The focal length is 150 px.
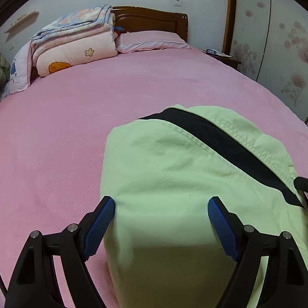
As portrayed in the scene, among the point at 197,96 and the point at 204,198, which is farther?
the point at 197,96

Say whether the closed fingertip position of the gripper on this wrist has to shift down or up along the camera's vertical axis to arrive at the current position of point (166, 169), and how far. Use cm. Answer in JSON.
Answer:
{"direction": "up", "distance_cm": 2.7}

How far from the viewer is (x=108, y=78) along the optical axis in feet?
1.634

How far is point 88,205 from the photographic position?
0.168 metres

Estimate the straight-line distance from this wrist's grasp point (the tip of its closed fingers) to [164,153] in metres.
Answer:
0.042

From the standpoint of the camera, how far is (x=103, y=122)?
29.1 cm

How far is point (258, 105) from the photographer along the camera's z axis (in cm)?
36.3

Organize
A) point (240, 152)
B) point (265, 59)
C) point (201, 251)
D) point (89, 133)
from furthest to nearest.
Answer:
point (265, 59) → point (89, 133) → point (240, 152) → point (201, 251)

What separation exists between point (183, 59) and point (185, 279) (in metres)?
0.926

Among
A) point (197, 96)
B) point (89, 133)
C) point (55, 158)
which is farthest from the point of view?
point (197, 96)

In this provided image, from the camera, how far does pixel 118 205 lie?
0.372 ft

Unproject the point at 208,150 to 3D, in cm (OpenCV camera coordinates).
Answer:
(5.5, -0.4, 14.3)

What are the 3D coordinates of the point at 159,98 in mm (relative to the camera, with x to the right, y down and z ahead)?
(14, -143, 357)

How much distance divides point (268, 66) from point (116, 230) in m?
1.608

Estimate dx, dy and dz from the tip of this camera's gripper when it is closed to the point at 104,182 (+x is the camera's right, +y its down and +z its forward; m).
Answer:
(-0.054, -0.013, 0.008)

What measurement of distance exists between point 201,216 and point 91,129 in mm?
260

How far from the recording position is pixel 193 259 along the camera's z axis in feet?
0.286

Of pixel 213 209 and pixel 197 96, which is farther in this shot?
pixel 197 96

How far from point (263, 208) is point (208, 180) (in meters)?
0.069

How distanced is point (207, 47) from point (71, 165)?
1900mm

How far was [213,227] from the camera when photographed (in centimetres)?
9.6

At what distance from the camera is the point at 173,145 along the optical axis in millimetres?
141

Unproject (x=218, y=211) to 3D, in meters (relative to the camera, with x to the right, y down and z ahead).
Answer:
(0.044, 0.040, 0.087)

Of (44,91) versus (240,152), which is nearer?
(240,152)

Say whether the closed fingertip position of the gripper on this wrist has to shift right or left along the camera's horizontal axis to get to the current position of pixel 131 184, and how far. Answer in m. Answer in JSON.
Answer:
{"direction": "left", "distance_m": 0.025}

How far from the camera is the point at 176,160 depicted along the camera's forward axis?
0.442 feet

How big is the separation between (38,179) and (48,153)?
0.207 ft
